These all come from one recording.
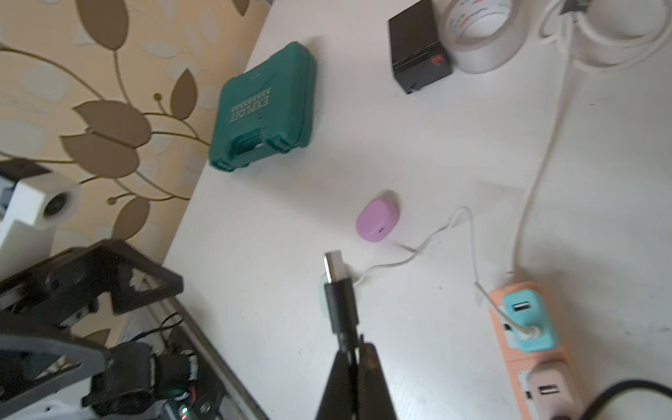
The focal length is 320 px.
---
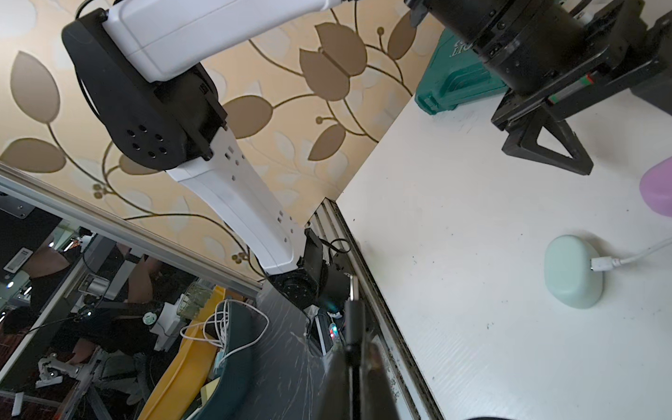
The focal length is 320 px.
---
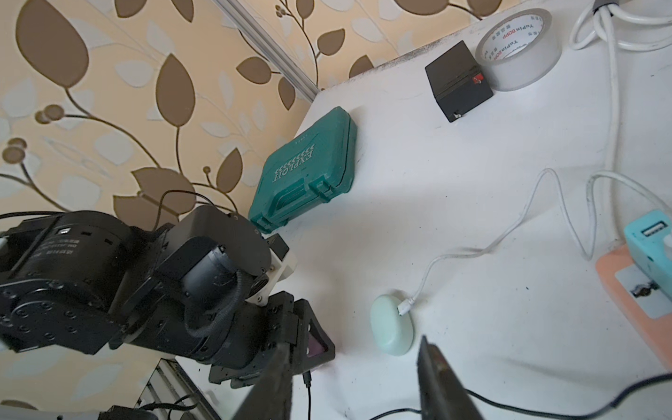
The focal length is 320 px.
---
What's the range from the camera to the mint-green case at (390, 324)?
342 mm
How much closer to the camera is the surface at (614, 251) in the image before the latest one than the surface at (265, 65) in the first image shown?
346 mm
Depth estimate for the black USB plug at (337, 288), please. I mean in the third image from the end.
95 mm
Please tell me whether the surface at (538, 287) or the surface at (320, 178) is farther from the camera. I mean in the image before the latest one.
the surface at (320, 178)
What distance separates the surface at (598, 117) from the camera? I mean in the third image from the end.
293 mm
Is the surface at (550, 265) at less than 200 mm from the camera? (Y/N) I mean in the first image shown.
N
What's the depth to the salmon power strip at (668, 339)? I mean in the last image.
196 mm
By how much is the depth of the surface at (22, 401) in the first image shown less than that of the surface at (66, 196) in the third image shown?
396 mm
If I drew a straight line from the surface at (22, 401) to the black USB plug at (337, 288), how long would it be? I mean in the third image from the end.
261 mm
